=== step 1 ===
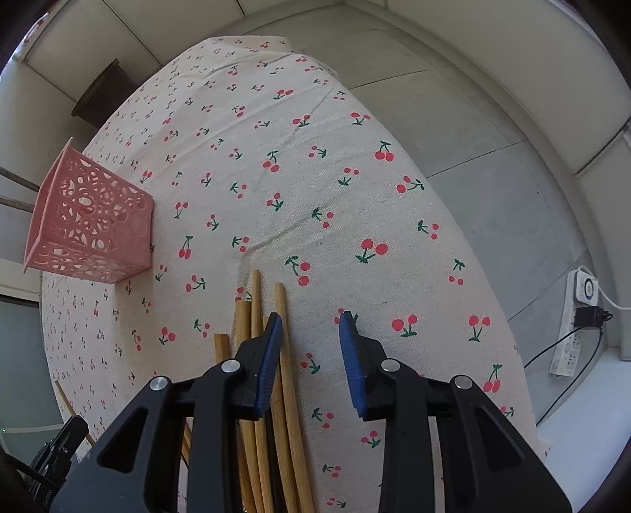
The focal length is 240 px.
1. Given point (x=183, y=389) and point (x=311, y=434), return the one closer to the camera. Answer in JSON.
{"result": "point (x=183, y=389)"}
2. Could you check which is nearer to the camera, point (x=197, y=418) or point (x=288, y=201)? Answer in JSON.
{"result": "point (x=197, y=418)"}
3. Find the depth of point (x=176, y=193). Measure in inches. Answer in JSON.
{"result_in": 7}
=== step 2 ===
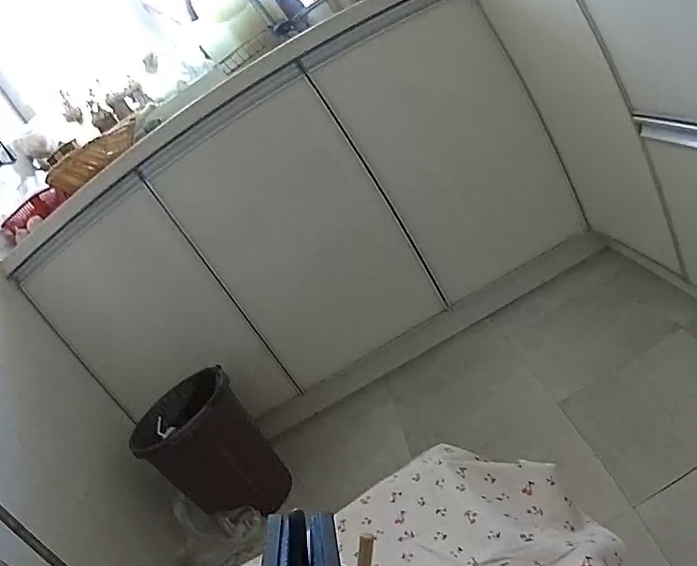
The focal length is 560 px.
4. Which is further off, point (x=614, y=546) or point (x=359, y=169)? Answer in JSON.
{"result": "point (x=359, y=169)"}
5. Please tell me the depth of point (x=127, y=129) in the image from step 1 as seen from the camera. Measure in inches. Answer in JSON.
{"result_in": 9}
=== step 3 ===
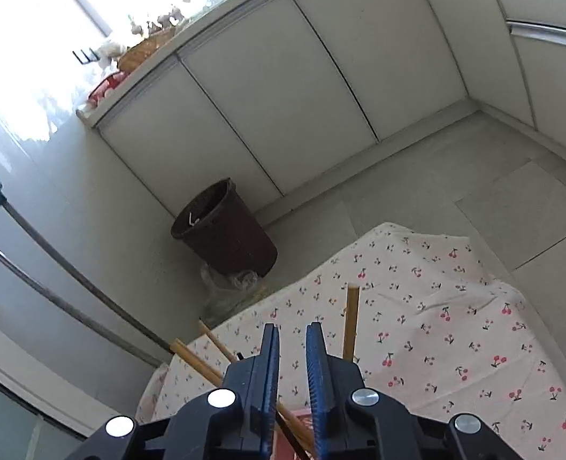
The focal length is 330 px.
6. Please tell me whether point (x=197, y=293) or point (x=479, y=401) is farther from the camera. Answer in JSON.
{"result": "point (x=197, y=293)"}
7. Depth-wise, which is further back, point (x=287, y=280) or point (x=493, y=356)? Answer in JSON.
{"result": "point (x=287, y=280)"}
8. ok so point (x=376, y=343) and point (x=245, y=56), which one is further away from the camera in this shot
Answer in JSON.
{"result": "point (x=245, y=56)"}
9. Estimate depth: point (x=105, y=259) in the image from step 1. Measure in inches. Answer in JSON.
{"result_in": 5}
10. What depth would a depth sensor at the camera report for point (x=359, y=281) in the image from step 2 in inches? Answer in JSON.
{"result_in": 49}
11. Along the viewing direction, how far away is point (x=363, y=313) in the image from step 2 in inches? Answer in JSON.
{"result_in": 50}
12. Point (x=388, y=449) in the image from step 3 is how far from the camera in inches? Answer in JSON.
{"result_in": 2}
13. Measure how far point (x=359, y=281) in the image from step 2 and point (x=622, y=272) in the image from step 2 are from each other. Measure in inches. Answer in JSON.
{"result_in": 24}
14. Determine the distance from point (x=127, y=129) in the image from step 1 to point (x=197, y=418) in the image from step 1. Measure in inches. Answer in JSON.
{"result_in": 14}
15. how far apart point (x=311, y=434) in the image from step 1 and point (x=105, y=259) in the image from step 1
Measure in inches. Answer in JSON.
{"result_in": 7}
